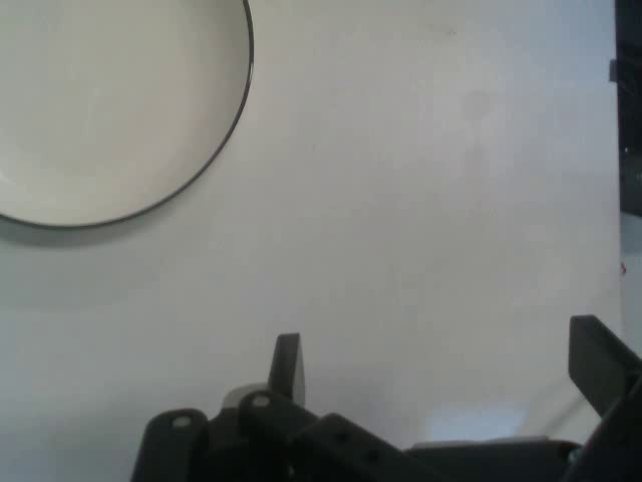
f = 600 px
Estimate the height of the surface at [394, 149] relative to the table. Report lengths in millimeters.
0mm
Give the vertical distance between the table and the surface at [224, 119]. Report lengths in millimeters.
18mm
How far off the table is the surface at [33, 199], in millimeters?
16mm
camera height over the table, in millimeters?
355mm
